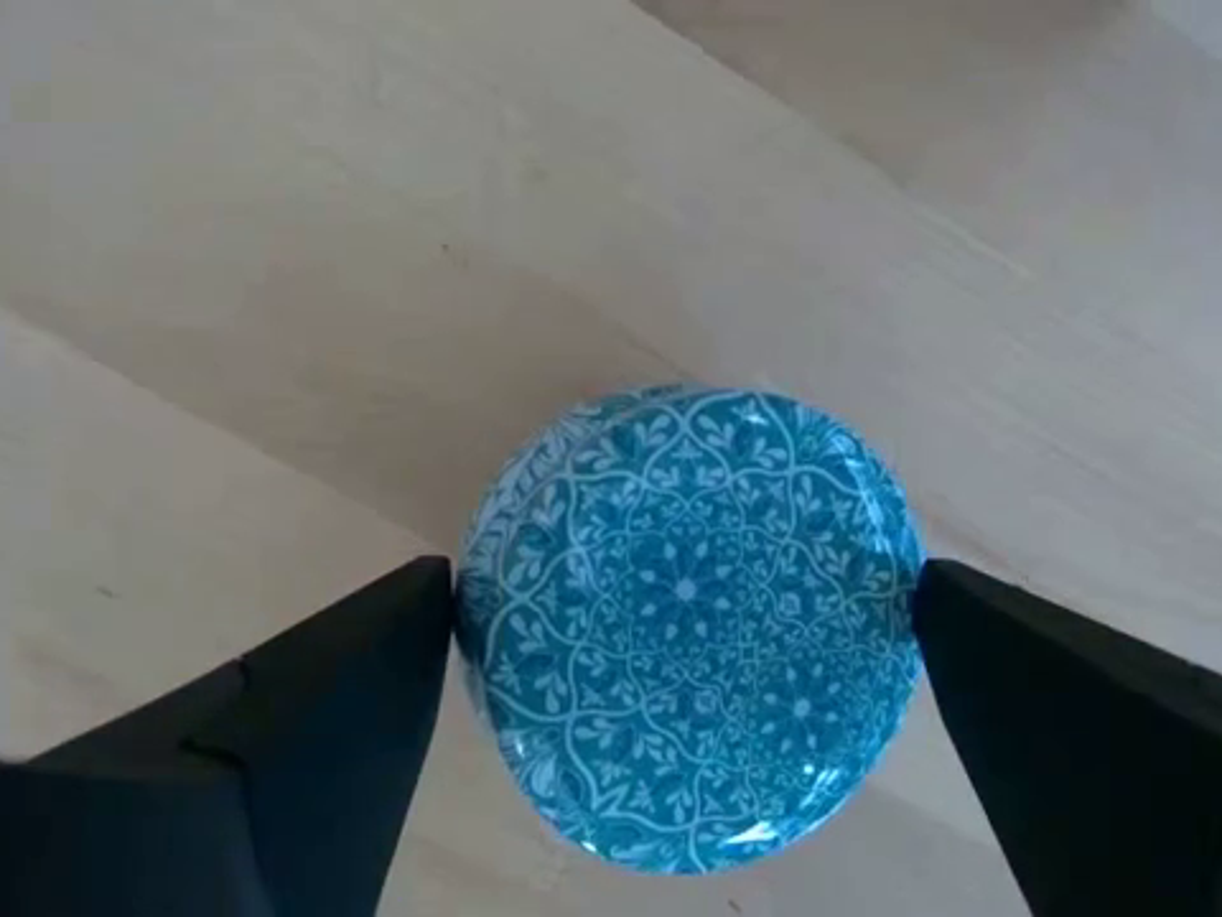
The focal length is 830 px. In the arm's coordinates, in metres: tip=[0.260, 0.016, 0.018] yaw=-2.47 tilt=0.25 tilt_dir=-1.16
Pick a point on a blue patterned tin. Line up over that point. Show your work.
Blue patterned tin: pixel (691, 625)
Going straight down, the gripper lands at: (697, 594)
Gap right in the picture ≈ -0.003 m
Gap up in the picture ≈ 0.000 m
Picture right, in the arm's axes = (cos(yaw), sin(yaw)) = (cos(-2.47), sin(-2.47)) = (-0.783, -0.622)
Picture up, in the arm's axes = (-sin(yaw), cos(yaw)) = (0.622, -0.783)
Move = gap right × picture right + gap up × picture up = -0.003 × (-0.783, -0.622) + 0.000 × (0.622, -0.783) = (0.002, 0.002) m
New position = tip + move = (0.260, 0.016) + (0.002, 0.002) = (0.262, 0.018) m
Length of the move = √(0.002² + 0.002²) = 0.003 m
Lined up before moving (within 0.02 m)? 0.003 < 0.02, so yes
